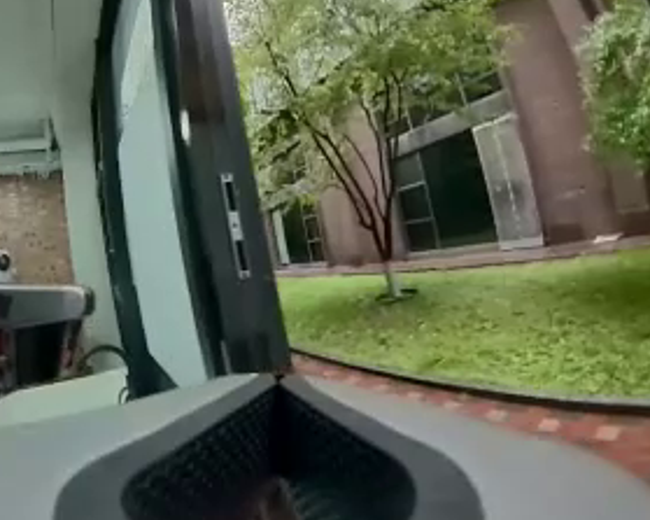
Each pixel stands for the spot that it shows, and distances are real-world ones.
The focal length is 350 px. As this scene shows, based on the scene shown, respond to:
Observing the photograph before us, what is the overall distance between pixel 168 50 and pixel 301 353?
11.034 ft

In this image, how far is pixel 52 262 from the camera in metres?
3.740

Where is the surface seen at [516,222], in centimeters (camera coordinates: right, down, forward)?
(378.6, -65.9, 662.2)

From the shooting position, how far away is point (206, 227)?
49.8 cm

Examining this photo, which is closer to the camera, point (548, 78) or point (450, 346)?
point (450, 346)

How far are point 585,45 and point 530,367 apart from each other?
9.070ft

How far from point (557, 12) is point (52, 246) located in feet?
28.574

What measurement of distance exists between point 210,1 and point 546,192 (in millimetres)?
7033

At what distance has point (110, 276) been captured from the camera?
115.04 inches

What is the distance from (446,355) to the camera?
2.728m

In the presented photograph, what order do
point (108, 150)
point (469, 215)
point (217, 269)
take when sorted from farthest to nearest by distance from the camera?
1. point (469, 215)
2. point (108, 150)
3. point (217, 269)

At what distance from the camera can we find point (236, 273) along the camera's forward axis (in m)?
0.528

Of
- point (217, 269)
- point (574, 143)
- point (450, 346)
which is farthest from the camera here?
point (574, 143)

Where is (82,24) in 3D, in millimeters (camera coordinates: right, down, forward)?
(-1617, -1564, 1710)

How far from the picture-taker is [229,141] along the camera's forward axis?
0.531m

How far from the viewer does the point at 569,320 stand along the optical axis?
2628 mm

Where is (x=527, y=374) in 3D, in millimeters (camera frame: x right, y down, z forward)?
(1273, 733, 2087)

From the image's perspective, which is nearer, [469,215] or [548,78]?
[548,78]

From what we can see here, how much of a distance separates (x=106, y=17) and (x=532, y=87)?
22.507 feet

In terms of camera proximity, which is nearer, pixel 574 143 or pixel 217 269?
pixel 217 269

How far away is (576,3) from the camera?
4415 millimetres

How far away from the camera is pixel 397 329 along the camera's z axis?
3.639 metres

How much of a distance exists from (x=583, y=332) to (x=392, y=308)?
7.728ft
